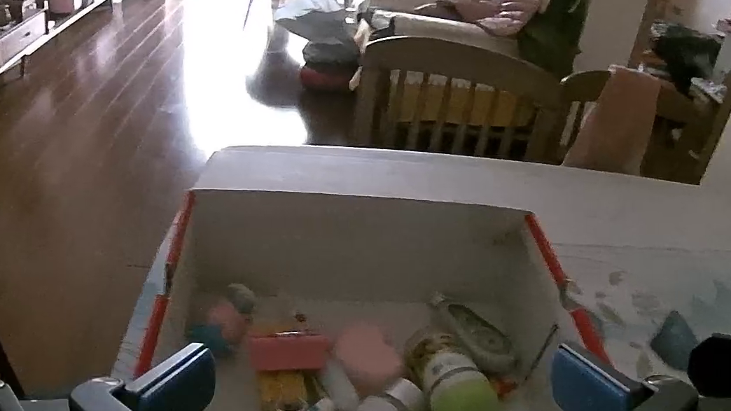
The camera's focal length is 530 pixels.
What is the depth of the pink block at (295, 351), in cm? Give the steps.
Actual span ≈ 5.9 cm
Edges: (246, 352), (332, 351)
Apparent span = sqrt((332 - 246)^2 + (352 - 351)^2) = 86 px
Depth = focal length * actual span / apparent span = 530 * 5.9 / 86 = 36.4 cm
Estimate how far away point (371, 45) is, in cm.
106.7
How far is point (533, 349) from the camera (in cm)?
39.9
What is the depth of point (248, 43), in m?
3.292
